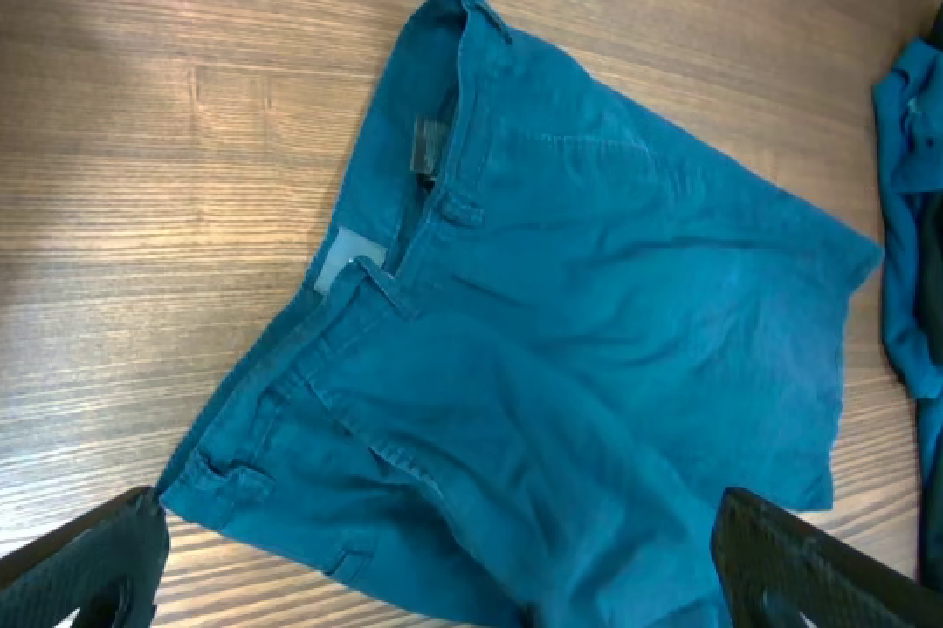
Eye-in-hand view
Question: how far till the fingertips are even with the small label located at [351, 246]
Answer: 23.0 cm

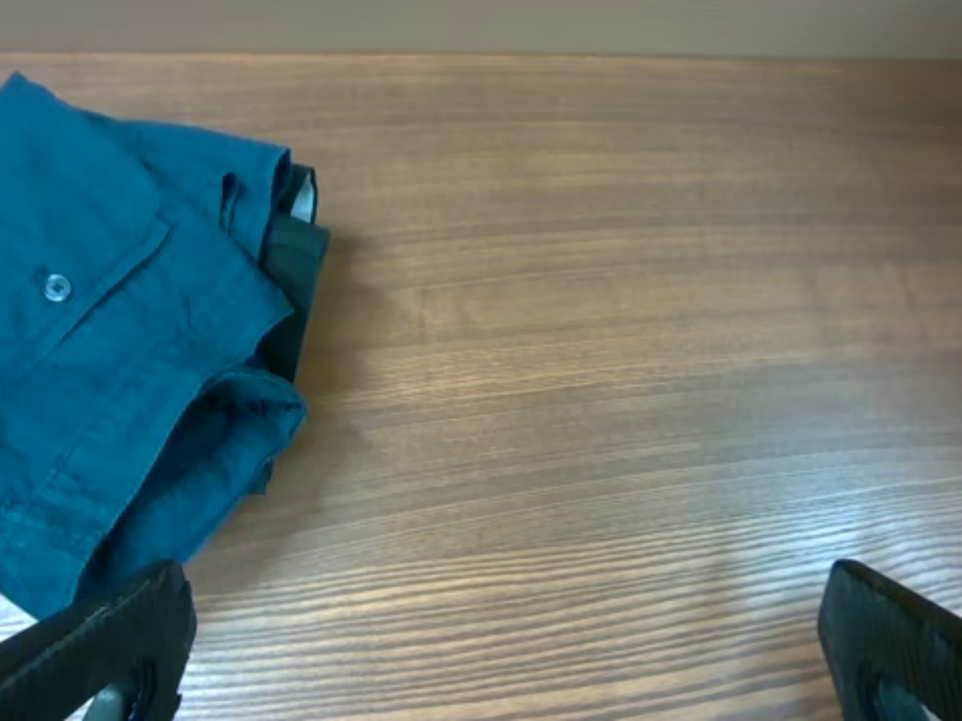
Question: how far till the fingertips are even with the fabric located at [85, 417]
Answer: 22.3 cm

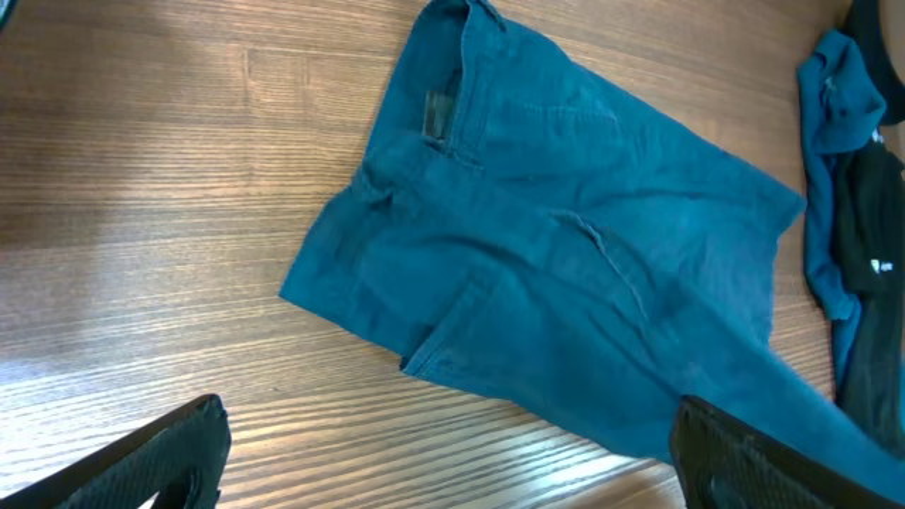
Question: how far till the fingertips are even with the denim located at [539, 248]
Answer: 25.5 cm

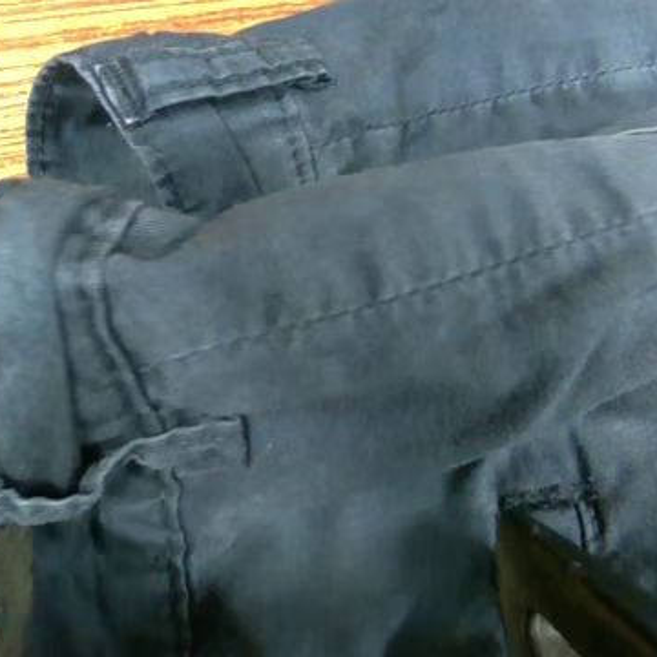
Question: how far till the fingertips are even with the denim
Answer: 4.3 cm

